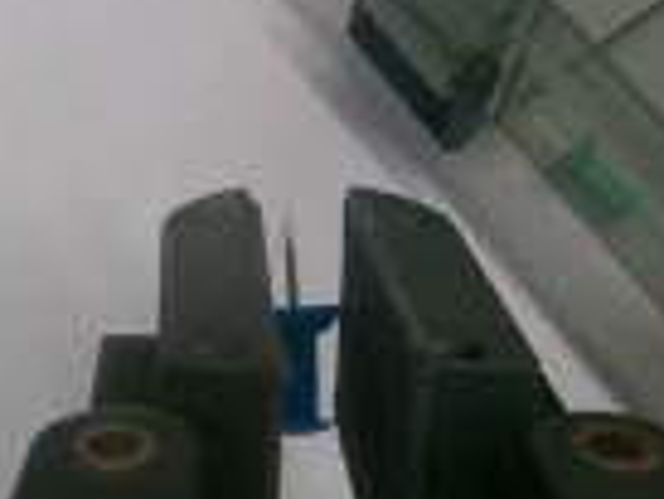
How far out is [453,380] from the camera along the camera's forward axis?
7.5 cm

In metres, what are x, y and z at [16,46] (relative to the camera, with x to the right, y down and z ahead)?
(-0.054, -0.035, 0.174)

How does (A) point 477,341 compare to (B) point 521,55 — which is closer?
(A) point 477,341

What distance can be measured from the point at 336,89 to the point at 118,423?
10.9 cm

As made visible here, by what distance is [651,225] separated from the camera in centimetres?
14.6

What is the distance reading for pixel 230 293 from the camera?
0.281 feet

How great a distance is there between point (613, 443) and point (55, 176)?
115 millimetres

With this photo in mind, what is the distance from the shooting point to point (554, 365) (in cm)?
16.1

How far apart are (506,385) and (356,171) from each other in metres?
0.10

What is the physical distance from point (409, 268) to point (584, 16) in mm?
83

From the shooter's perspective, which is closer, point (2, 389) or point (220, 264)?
point (220, 264)

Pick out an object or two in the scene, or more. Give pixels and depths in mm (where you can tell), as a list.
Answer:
- black latch (419, 50): 151 mm
- blue pin (302, 360)

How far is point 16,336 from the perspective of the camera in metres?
0.16

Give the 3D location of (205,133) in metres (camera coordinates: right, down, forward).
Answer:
(-0.021, -0.019, 0.171)

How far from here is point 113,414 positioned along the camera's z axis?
7.4cm

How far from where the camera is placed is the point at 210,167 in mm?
169

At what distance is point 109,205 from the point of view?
16.6 cm

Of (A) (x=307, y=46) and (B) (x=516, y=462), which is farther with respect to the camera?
(A) (x=307, y=46)
